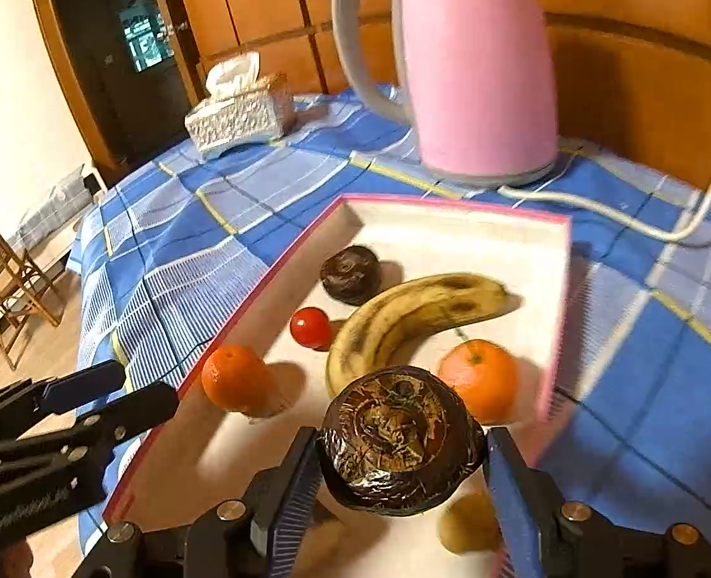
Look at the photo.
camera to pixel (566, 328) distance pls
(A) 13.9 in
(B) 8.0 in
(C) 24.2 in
B

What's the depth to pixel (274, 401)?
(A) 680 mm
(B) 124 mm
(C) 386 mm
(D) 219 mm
D

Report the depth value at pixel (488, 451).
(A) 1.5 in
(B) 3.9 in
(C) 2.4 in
B

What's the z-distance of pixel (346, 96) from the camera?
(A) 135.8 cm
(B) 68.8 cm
B

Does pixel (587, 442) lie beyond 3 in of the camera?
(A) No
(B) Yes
B

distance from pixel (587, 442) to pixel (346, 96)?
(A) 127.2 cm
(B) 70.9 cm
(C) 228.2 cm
B

